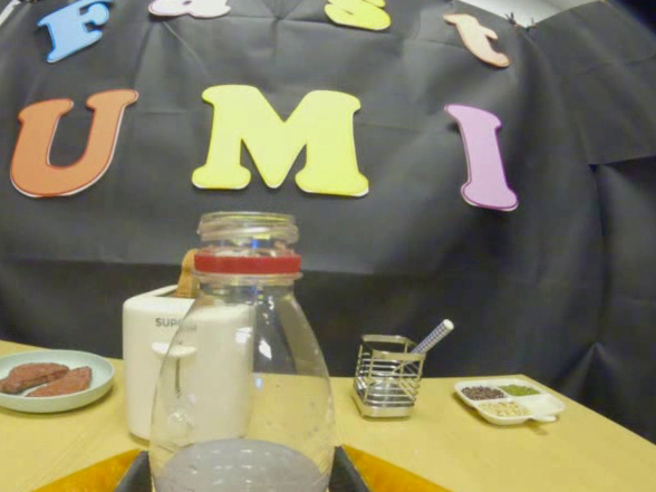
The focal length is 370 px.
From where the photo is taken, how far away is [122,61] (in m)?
0.699

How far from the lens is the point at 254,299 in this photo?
0.358ft

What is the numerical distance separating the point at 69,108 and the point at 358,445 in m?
0.944

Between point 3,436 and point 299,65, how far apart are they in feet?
3.076

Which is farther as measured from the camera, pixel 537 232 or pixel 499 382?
pixel 537 232

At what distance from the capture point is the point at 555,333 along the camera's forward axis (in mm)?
772

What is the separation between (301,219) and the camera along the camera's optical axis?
0.687 meters

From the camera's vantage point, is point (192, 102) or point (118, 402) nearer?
point (118, 402)

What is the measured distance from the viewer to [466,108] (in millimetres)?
806

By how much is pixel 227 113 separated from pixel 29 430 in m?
0.724

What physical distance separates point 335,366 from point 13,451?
1.834 ft

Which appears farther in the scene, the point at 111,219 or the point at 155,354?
the point at 111,219

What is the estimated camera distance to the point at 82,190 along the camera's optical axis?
0.625 m

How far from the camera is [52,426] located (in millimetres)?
253

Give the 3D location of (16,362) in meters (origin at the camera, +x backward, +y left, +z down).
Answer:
(-0.360, 0.445, 0.176)

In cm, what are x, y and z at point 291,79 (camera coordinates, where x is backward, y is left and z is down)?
(-75.3, 5.6, -43.7)

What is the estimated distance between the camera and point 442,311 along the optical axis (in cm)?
71.4

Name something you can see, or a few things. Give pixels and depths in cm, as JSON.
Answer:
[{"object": "bottle", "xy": [241, 421], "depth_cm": 9.4}]
